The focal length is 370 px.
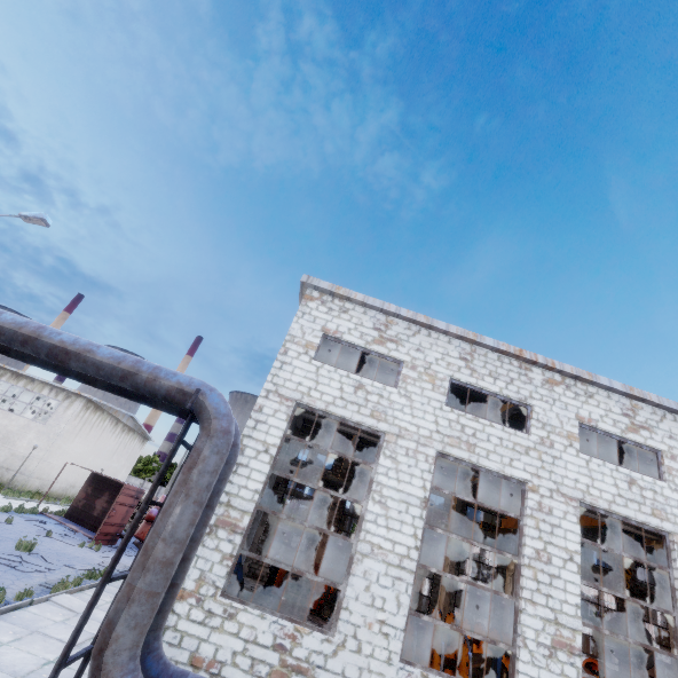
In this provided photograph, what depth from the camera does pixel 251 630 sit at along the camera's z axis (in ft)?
27.8

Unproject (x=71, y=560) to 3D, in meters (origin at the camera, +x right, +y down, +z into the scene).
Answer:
(-10.89, 9.08, 15.00)

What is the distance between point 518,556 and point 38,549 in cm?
1803

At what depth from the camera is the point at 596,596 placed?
4369 centimetres

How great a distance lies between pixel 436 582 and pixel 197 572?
22416mm

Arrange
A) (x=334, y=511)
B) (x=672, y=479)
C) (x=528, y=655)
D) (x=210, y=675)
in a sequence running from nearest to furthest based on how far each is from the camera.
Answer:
(x=210, y=675) < (x=528, y=655) < (x=672, y=479) < (x=334, y=511)

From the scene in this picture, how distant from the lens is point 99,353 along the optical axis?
6.50 m

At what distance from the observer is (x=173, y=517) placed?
5486 millimetres

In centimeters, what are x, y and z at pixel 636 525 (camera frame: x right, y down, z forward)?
(894, 562, 1089)

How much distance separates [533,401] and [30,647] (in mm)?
14345

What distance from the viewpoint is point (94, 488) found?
24.1 m

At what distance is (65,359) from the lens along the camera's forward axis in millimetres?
6461

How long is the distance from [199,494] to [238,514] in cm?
440

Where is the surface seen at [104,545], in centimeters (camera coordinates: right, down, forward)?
(-1268, 1127, 1994)

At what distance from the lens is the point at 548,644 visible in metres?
9.09

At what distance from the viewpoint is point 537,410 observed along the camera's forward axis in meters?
12.1

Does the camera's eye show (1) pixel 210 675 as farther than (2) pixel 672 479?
No

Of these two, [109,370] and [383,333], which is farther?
[383,333]

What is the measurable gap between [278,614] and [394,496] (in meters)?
4.00

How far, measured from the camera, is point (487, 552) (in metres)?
44.3

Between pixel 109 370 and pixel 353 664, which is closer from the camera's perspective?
pixel 109 370

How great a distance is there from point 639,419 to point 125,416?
4161cm

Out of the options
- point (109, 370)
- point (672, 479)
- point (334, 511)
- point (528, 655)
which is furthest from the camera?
point (334, 511)
